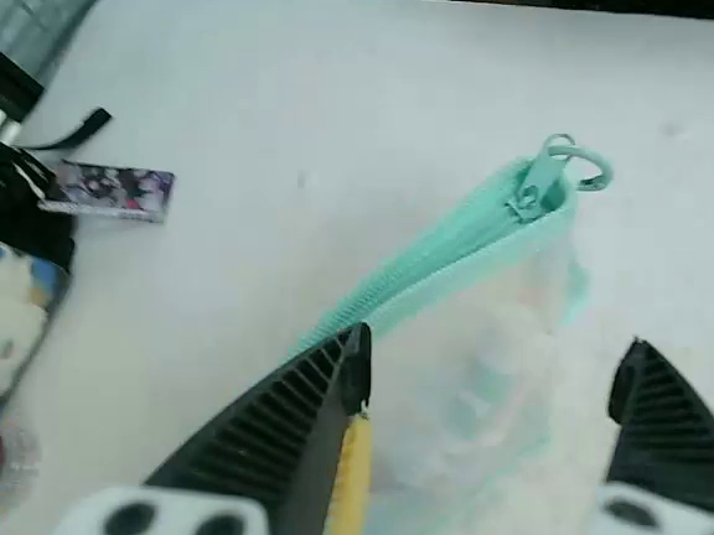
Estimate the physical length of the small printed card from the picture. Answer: About 9.5 cm.
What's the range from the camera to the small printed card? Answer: About 49.9 cm.
